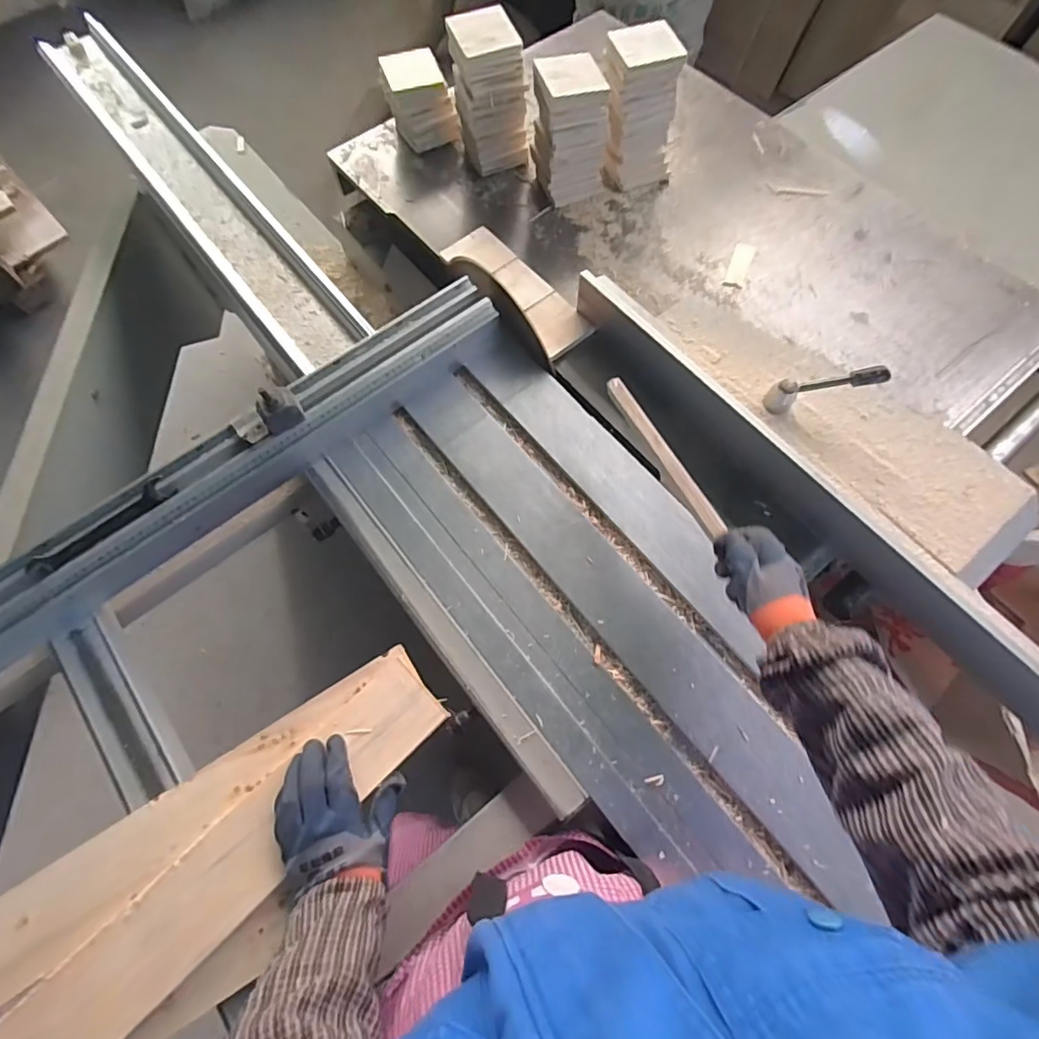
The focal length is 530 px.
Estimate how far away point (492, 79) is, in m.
0.810
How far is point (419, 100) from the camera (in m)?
0.870
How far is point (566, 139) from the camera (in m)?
0.779
